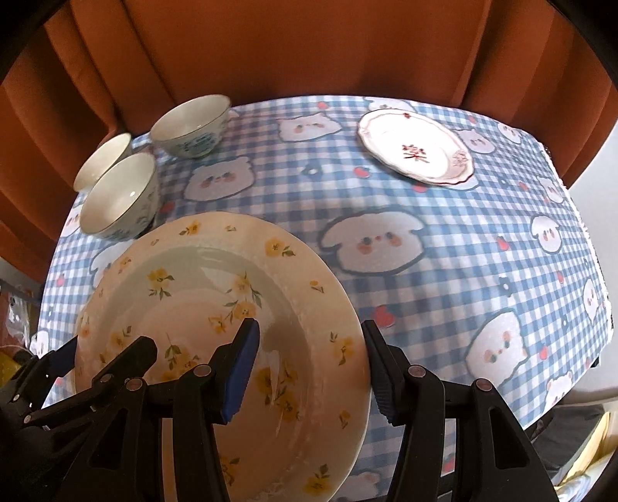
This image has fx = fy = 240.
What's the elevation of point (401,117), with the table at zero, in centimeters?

It's 2.7 cm up.

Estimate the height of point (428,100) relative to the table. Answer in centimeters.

It's 1.8 cm up.

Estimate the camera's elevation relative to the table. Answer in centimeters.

It's 21.2 cm up.

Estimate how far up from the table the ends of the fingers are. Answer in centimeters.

I'd estimate 7.9 cm.

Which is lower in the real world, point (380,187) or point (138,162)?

It's point (380,187).

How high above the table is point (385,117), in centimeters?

It's 2.7 cm up.

